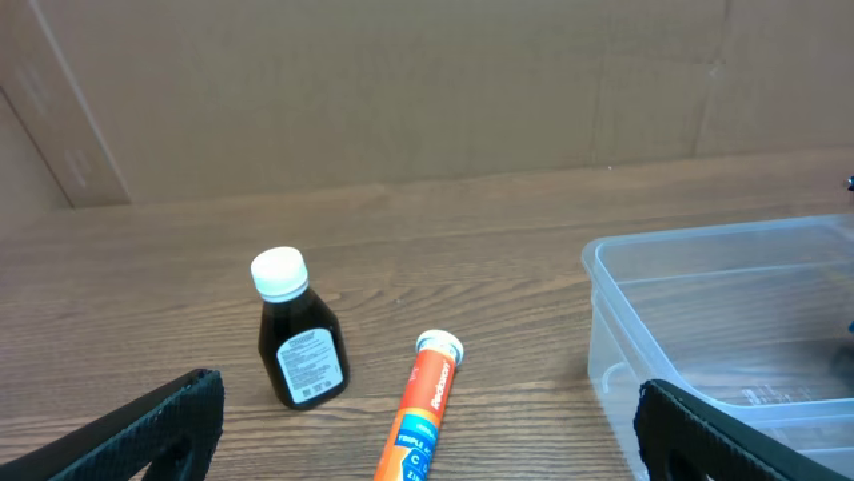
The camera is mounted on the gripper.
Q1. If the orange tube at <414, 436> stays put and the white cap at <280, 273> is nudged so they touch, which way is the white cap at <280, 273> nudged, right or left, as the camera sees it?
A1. right

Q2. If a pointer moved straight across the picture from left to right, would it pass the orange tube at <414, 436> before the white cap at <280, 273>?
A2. no

